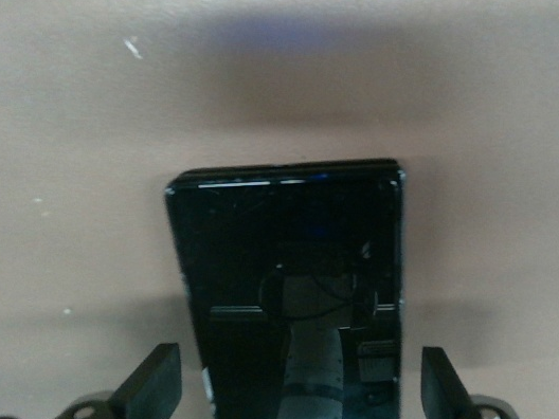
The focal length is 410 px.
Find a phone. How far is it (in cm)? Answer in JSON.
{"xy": [290, 252], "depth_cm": 12.8}
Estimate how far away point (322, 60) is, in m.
0.12
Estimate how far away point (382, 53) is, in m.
0.12
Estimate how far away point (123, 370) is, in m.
0.16
